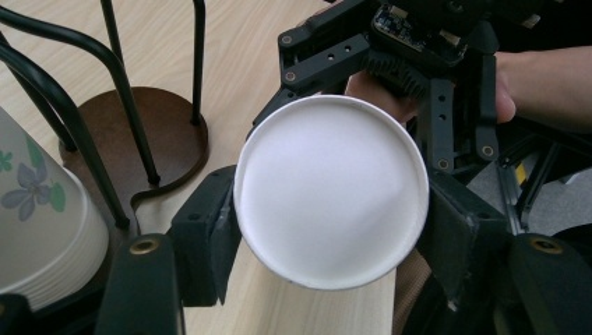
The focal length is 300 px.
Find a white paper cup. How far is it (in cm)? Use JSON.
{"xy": [331, 187], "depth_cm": 7.8}
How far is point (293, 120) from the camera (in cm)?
7.9
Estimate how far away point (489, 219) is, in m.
0.06
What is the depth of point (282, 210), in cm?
8.0
